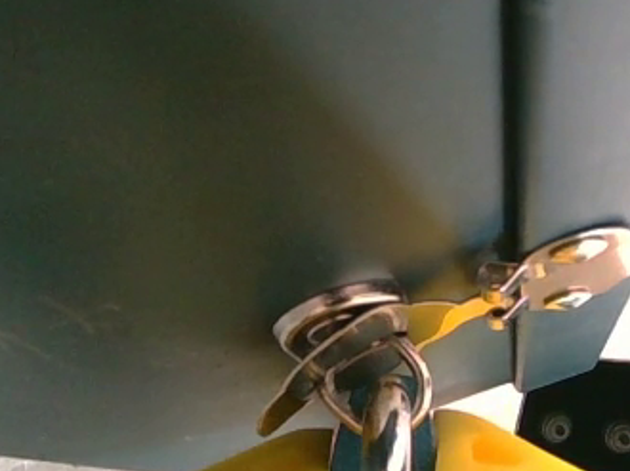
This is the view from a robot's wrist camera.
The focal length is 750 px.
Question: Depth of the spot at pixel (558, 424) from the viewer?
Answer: ~20.3 centimeters.

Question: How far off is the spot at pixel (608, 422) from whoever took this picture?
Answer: ~19.6 centimeters.

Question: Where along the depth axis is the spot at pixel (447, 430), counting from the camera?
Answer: ~8.8 centimeters.

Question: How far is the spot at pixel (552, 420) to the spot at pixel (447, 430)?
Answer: ~13.0 centimeters.

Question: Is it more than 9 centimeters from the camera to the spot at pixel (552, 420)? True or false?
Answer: True.

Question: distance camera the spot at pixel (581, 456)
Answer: ~19.6 centimeters.

